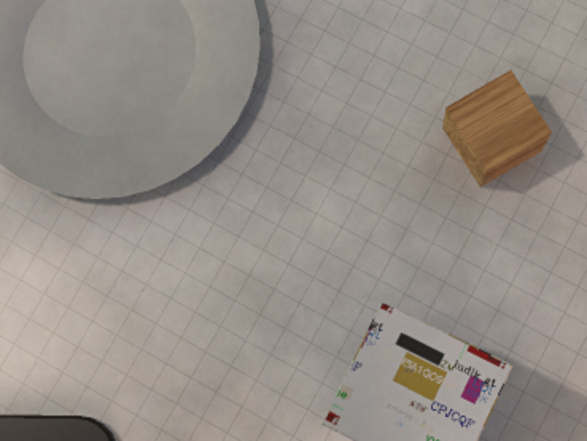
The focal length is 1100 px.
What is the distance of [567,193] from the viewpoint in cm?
67.6

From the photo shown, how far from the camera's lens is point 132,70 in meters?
0.712

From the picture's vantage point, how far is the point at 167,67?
2.330 feet

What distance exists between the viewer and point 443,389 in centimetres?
54.3

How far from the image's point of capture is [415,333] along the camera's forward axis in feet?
1.801

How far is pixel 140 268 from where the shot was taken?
690mm

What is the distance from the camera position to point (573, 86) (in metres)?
0.689
